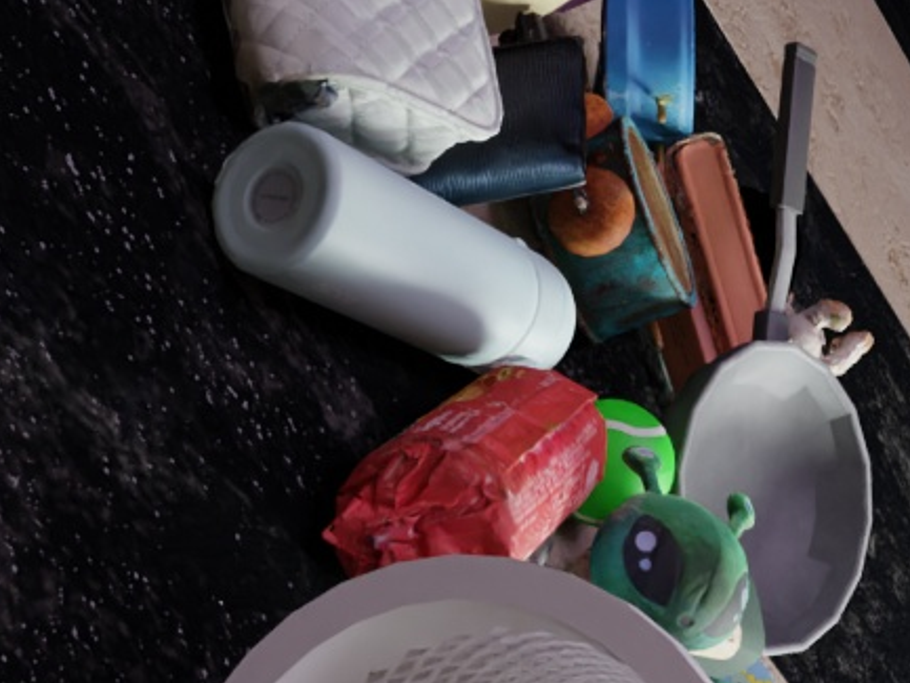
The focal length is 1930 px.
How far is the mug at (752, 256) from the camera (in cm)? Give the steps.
Edges: (739, 193), (761, 336)
True size ≈ 9.2 cm
Size in the image = √((761 - 739)² + (336 - 193)²) = 145 px
Distance from the camera = focal length × true size / size in the image = 1930 × 9.2 / 145 = 122.5 cm
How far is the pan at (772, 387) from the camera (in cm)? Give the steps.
Edges: (787, 46), (857, 585)
True size ≈ 31.3 cm
Size in the image = √((857 - 787)² + (585 - 46)²) = 544 px
Distance from the camera = focal length × true size / size in the image = 1930 × 31.3 / 544 = 111.0 cm
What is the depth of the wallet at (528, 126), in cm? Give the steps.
Edges: (411, 177), (583, 177)
True size ≈ 8.8 cm
Size in the image = 583 - 411 = 172 px
Distance from the camera = focal length × true size / size in the image = 1930 × 8.8 / 172 = 98.7 cm
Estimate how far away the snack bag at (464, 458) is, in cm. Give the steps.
Edges: (344, 569), (595, 395)
True size ≈ 13.0 cm
Size in the image = √((595 - 344)² + (569 - 395)²) = 305 px
Distance from the camera = focal length × true size / size in the image = 1930 × 13.0 / 305 = 82.3 cm
